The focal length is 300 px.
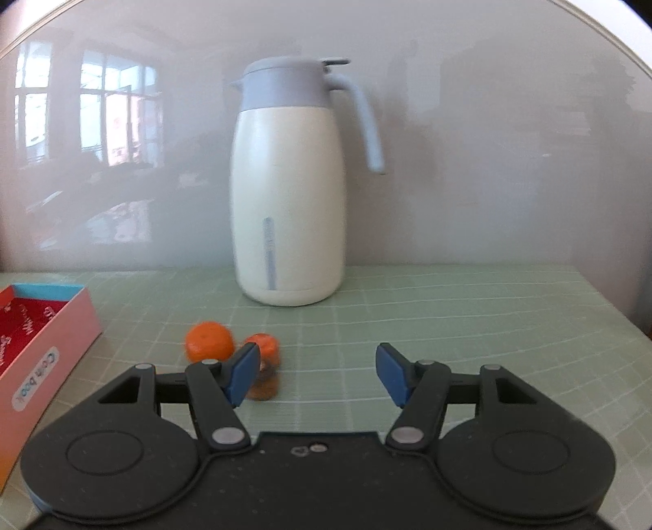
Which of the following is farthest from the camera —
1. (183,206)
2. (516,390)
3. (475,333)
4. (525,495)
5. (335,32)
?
(183,206)

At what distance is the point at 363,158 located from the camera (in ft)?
1.25

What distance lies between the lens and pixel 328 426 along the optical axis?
193mm

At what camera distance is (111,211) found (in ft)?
1.33

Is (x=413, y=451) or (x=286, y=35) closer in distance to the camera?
(x=413, y=451)

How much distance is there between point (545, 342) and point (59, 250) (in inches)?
30.43

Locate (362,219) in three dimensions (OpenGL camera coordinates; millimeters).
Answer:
(61, 82, -419)

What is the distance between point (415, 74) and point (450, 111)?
0.233ft

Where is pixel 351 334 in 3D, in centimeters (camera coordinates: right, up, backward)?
(3.1, -5.3, -28.7)

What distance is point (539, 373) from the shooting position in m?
0.22

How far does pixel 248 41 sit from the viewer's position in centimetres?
31.2

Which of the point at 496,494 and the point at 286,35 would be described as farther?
the point at 286,35

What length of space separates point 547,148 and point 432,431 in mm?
529

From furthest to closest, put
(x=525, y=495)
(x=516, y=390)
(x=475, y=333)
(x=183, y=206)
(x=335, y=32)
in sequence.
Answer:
1. (x=183, y=206)
2. (x=335, y=32)
3. (x=475, y=333)
4. (x=516, y=390)
5. (x=525, y=495)

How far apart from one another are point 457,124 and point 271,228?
11.93 inches

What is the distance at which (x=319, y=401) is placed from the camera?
21.3 centimetres

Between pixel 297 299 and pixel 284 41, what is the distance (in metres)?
0.34

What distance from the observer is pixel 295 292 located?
12.52 inches

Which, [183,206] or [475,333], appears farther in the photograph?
[183,206]

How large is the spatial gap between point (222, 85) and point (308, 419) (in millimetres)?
405

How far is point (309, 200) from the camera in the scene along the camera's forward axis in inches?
11.25

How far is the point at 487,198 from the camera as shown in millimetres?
404

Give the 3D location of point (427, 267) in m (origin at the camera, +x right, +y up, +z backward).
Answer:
(0.155, 0.015, -0.418)
